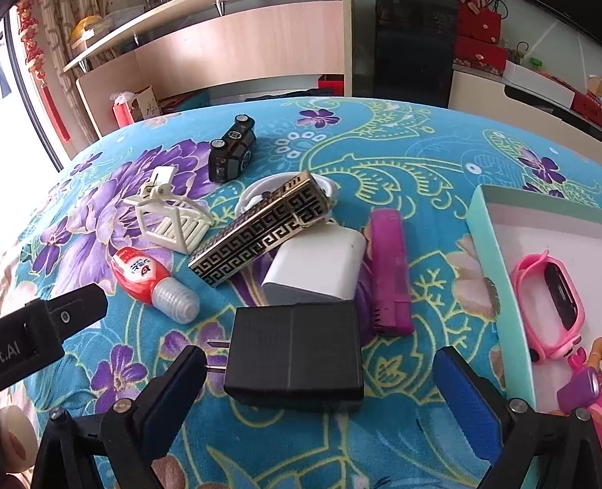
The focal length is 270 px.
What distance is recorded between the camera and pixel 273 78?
133.6 cm

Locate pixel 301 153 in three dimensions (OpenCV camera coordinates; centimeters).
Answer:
(-0.1, -7.8, 22.1)

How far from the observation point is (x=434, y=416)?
89 mm

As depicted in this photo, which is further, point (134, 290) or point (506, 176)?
point (506, 176)

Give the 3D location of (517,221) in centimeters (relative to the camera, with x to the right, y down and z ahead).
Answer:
(15.2, -2.1, 14.6)

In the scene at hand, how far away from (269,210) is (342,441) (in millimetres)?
108

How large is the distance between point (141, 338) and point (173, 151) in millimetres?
219

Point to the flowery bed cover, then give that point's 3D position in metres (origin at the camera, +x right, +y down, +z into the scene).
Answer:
(363, 453), at (0.024, 0.084, 0.083)

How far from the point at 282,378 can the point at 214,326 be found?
0.06 m

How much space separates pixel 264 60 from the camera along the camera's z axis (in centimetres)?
112.5

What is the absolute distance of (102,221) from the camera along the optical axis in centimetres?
20.4

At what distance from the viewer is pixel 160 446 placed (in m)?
0.06

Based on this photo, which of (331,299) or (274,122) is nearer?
(331,299)

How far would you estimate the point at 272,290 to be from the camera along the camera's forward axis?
0.12 meters

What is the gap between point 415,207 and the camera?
0.17 meters

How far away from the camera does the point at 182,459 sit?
84 millimetres

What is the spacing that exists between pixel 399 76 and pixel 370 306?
1147 millimetres
